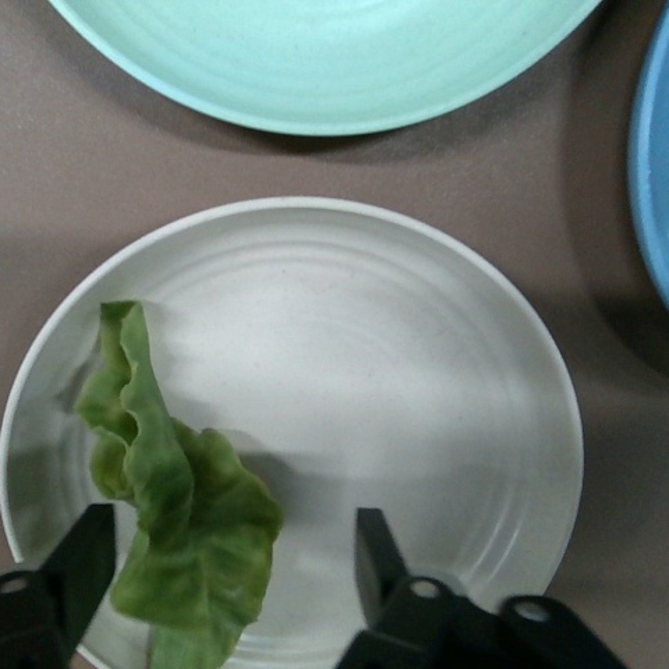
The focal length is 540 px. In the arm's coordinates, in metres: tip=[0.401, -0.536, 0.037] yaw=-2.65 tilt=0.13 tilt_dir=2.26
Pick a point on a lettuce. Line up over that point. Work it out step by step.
Lettuce: at (174, 517)
Spot straight below the gripper: (235, 544)
Offset right in the image ≈ -0.017 m
Offset up in the image ≈ 0.015 m
Image right, in the arm's axes = (cos(yaw), sin(yaw)) = (cos(-2.65), sin(-2.65)) = (-0.882, -0.472)
Image up, in the arm's axes = (-sin(yaw), cos(yaw)) = (0.472, -0.882)
Move = offset right × image right + offset up × image up = -0.017 × (-0.882, -0.472) + 0.015 × (0.472, -0.882) = (0.022, -0.005) m
Goal = tip + move = (0.401, -0.536) + (0.022, -0.005) = (0.423, -0.541) m
Length of the move = √(0.022² + (-0.005)²) = 0.023 m
Already lined up (within 0.02 m)? 0.023 ≥ 0.02, so no
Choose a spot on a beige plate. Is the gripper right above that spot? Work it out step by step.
Beige plate: at (404, 363)
Spot straight below the gripper: (235, 544)
Offset right in the image ≈ 0.060 m
Offset up in the image ≈ 0.047 m
Image right, in the arm's axes = (cos(yaw), sin(yaw)) = (cos(-2.65), sin(-2.65)) = (-0.882, -0.472)
Image up, in the arm's axes = (-sin(yaw), cos(yaw)) = (0.472, -0.882)
Move = offset right × image right + offset up × image up = 0.060 × (-0.882, -0.472) + 0.047 × (0.472, -0.882) = (-0.031, -0.070) m
Goal = tip + move = (0.401, -0.536) + (-0.031, -0.070) = (0.370, -0.606) m
Length of the move = √((-0.031)² + (-0.070)²) = 0.077 m
Lined up (within 0.02 m)? 0.077 ≥ 0.02, so no
